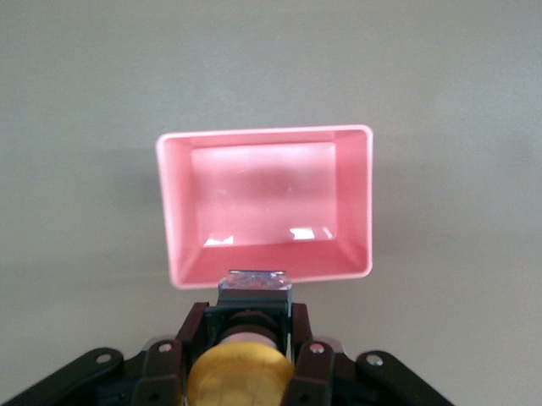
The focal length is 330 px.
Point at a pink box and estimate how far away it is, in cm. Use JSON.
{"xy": [269, 199], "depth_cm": 29.5}
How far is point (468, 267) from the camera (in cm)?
32.0
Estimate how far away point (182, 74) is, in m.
0.28
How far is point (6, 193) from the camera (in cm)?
28.2
